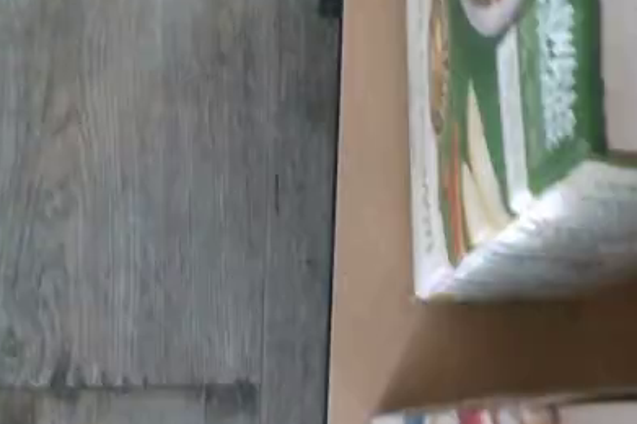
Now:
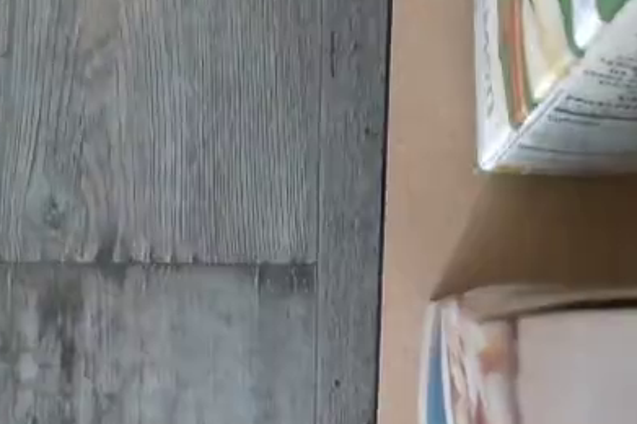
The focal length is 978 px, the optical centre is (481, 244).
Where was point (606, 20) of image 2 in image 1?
[536, 197]
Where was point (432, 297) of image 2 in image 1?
[376, 412]
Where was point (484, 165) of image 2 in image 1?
[421, 294]
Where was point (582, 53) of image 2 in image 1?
[515, 215]
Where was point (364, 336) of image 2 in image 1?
out of view
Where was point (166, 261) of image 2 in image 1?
[118, 384]
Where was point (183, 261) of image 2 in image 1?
[133, 384]
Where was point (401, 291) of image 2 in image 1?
[346, 407]
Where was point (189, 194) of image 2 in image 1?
[141, 322]
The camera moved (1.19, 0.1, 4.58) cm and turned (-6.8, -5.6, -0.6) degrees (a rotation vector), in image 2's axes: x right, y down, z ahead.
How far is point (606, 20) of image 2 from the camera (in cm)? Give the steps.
Same point in image 1: (536, 197)
Lens distortion: small
With the camera's turn undone = (536, 197) rotated by (6.8, 5.6, 0.6) degrees = (635, 79)
Parallax in y = 79 - 20 = 59 px
Pixels from centre = 79 - 244 = -165 px
Depth = (focal length · move down - pixels from centre · move ahead) / parallax = (978 · 0.1 - (-165) · 4.58) / 59 = (97.8 - (-755.7)) / 59 = 853.5 / 59 = 14.5 cm
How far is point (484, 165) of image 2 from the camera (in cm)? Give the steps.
Same point in image 1: (421, 294)
Lens distortion: small
With the camera's turn undone = (421, 294) rotated by (6.8, 5.6, 0.6) degrees = (517, 178)
Parallax in x = 517 - 484 = 33 px
Pixels from centre = 517 - 481 = 36 px
Depth = (focal length · move right - pixels from centre · move ahead) / parallax = (978 · 1.19 - 36 · 4.58) / 33 = (1163.82 - 164.88) / 33 = 998.94 / 33 = 30.3 cm
